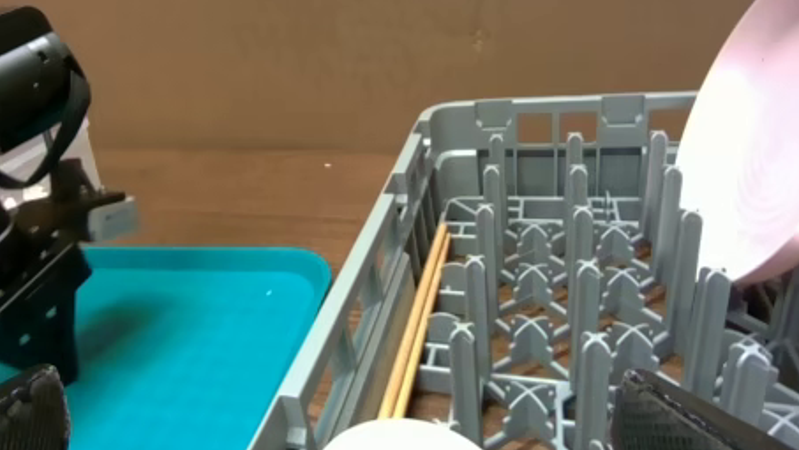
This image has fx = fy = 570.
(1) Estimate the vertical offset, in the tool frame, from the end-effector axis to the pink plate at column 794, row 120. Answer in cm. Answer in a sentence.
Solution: The up/down offset of the pink plate at column 794, row 120 from the tool axis, in the tool frame, is 2.3 cm down.
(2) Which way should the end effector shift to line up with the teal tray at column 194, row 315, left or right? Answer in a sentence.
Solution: To grasp the teal tray at column 194, row 315, the jaws have to slide left.
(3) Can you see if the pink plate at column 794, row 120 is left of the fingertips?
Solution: nope
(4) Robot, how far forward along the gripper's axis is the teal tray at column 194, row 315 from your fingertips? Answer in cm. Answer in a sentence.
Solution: In the gripper's forward direction, the gap from the tips to the teal tray at column 194, row 315 measures 28.3 cm.
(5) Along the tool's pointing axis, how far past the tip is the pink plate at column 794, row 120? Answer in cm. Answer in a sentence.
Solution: The approach-axis offset between the TCP and the pink plate at column 794, row 120 is 22.3 cm.
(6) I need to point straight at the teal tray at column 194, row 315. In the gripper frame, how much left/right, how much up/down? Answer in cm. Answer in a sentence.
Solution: Aligning the claw with the teal tray at column 194, row 315 in the end effector's frame takes 11.0 cm left and 19.7 cm down.
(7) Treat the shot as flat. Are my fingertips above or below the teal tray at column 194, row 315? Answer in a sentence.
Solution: In the shot, the fingertips are below the teal tray at column 194, row 315.
